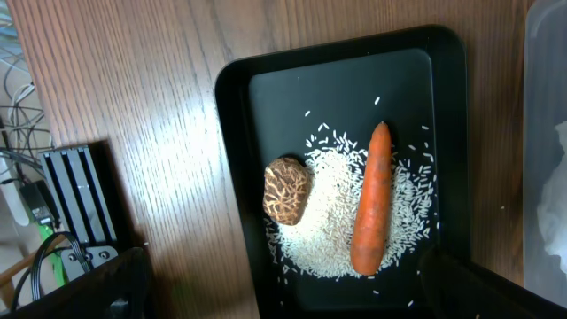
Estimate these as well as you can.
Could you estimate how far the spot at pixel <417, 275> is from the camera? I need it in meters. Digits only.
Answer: 0.282
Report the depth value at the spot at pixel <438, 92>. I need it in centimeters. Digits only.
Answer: 23.7
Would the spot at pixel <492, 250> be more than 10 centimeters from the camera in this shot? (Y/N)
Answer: Y
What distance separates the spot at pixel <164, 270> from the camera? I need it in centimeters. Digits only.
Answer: 32.7
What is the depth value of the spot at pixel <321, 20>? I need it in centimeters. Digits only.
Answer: 24.2
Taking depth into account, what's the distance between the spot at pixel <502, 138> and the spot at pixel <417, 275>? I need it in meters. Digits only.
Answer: 0.148
